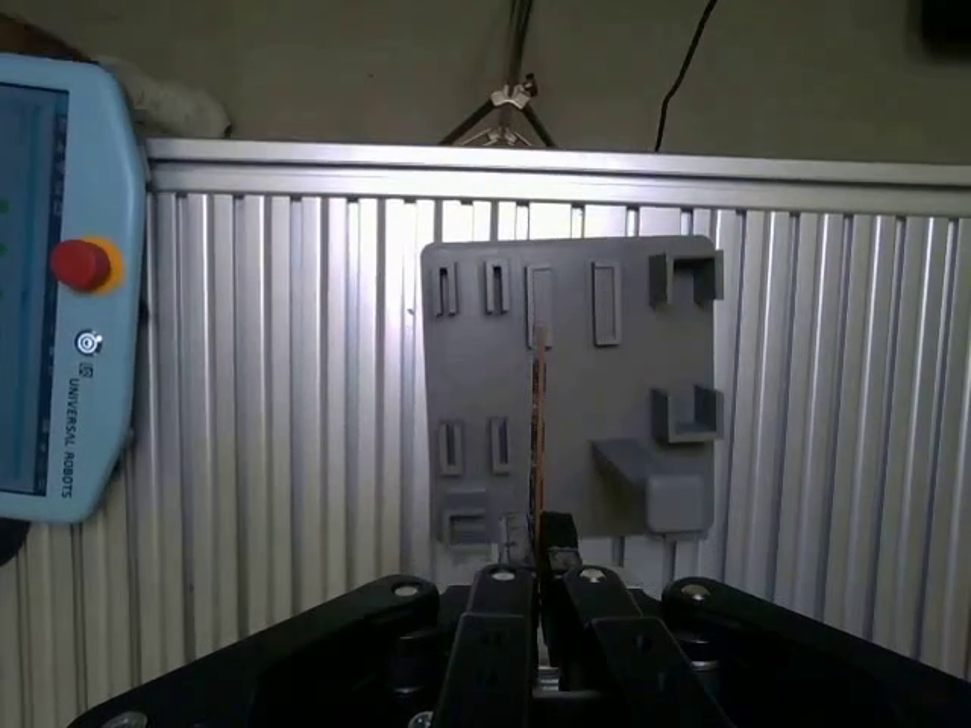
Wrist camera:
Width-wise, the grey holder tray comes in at 20 centimetres.
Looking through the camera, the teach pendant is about 38 centimetres away.
